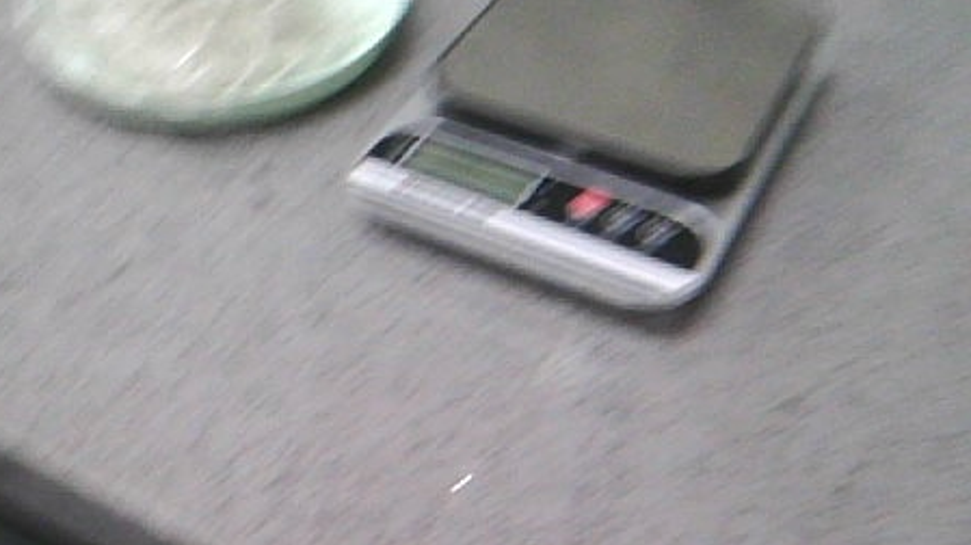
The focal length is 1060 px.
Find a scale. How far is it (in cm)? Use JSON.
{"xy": [593, 141], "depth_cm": 42.1}
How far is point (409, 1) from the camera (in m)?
0.55
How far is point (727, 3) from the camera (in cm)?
47.9
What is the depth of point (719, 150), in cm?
41.2
